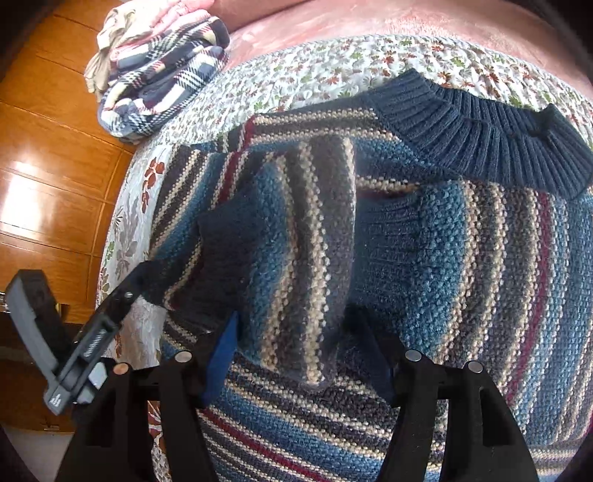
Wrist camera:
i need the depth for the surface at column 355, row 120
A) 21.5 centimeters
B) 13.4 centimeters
B) 13.4 centimeters
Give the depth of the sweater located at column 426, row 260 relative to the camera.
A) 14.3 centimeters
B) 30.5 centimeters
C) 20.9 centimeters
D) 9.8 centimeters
D) 9.8 centimeters
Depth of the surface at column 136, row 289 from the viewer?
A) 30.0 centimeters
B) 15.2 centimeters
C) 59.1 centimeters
B) 15.2 centimeters
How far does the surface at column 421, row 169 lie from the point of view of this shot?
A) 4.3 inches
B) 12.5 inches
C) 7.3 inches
A) 4.3 inches
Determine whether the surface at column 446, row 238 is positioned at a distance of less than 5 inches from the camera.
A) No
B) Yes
B) Yes
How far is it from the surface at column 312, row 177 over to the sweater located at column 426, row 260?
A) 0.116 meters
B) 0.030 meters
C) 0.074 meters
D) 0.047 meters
C) 0.074 meters
